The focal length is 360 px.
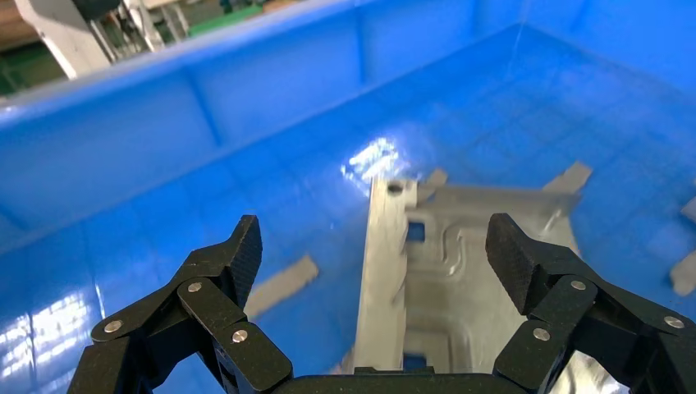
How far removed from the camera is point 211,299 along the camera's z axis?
0.102m

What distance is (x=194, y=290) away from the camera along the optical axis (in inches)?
4.15

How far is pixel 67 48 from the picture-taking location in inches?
22.88
